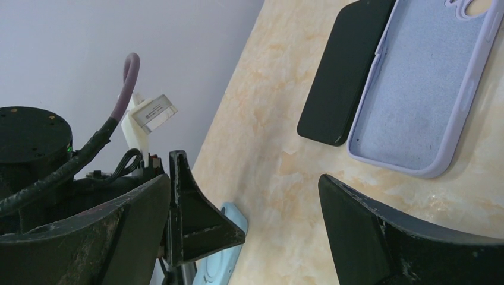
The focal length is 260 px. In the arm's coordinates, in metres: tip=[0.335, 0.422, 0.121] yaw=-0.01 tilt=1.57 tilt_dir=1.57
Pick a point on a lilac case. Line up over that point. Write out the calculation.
Lilac case: pixel (434, 46)
Where the gripper would land: (358, 218)
Gap right in the image ≈ 0.102 m
Gap up in the image ≈ 0.088 m
Image right, in the arm's axes = (cos(yaw), sin(yaw)) = (cos(-0.01), sin(-0.01)) = (1.000, -0.010)
Image up, in the arm's axes = (-sin(yaw), cos(yaw)) = (0.010, 1.000)
Move = gap right * image right + gap up * image up = 0.102 * (1.000, -0.010) + 0.088 * (0.010, 1.000) = (0.103, 0.087) m
New position = tip + move = (0.335, 0.422) + (0.103, 0.087) = (0.438, 0.509) m
Length of the move = sqrt(0.103^2 + 0.087^2) = 0.135 m
Lined up before the move (within 0.02 m)? 0.135 >= 0.02, so no
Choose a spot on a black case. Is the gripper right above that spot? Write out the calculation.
Black case: pixel (326, 120)
Where the gripper would land: (358, 218)
Gap right in the image ≈ 0.002 m
Gap up in the image ≈ 0.096 m
Image right, in the arm's axes = (cos(yaw), sin(yaw)) = (cos(-0.01), sin(-0.01)) = (1.000, -0.010)
Image up, in the arm's axes = (-sin(yaw), cos(yaw)) = (0.010, 1.000)
Move = gap right * image right + gap up * image up = 0.002 * (1.000, -0.010) + 0.096 * (0.010, 1.000) = (0.003, 0.096) m
New position = tip + move = (0.335, 0.422) + (0.003, 0.096) = (0.338, 0.518) m
Length of the move = sqrt(0.003^2 + 0.096^2) = 0.096 m
Lined up (within 0.02 m)? 0.096 >= 0.02, so no
